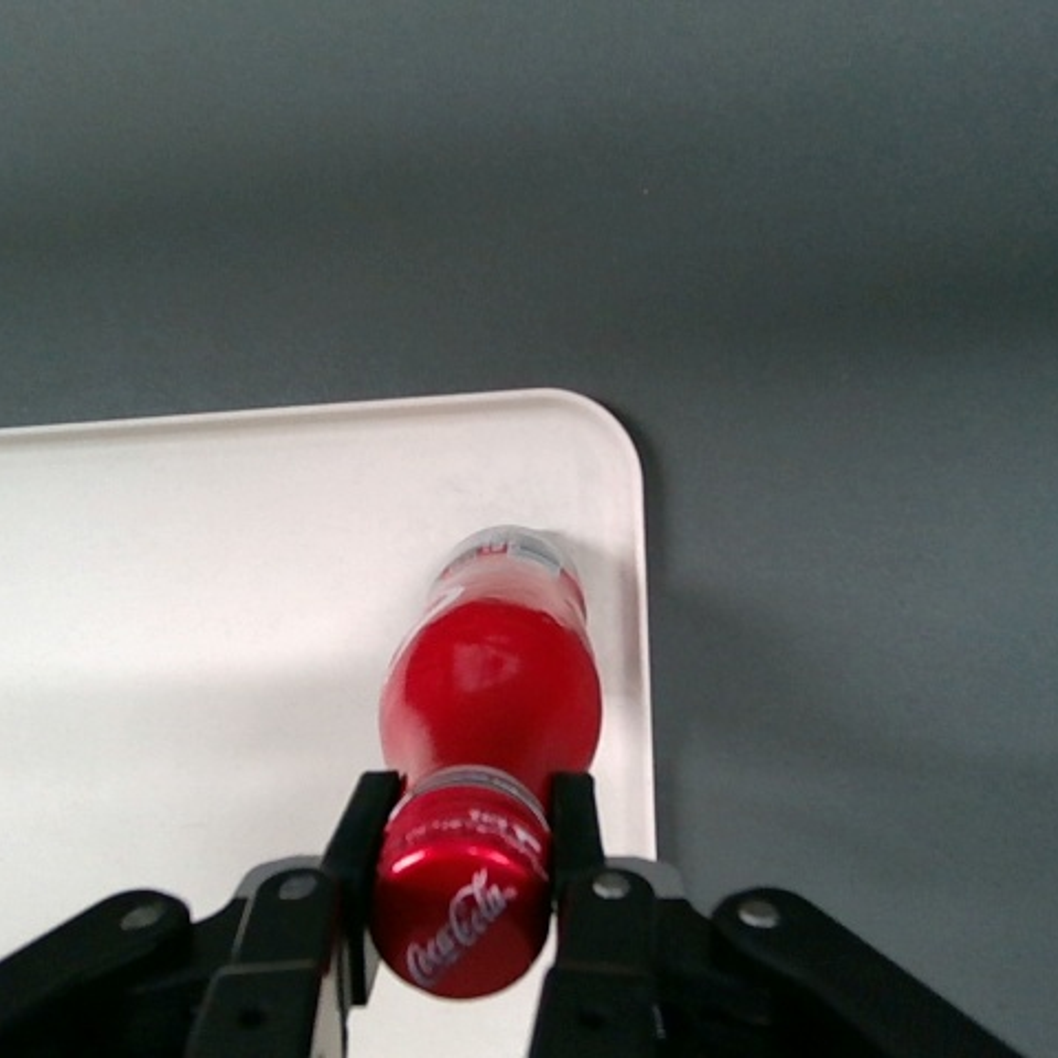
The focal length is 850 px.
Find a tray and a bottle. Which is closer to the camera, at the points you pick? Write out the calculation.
Tray: pixel (98, 644), depth ≈ 33.9 cm
Bottle: pixel (490, 699), depth ≈ 15.6 cm
Depths: 15.6 < 33.9
Closer: bottle
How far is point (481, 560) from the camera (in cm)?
22.6
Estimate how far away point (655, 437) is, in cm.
30.0
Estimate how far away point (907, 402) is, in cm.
28.5
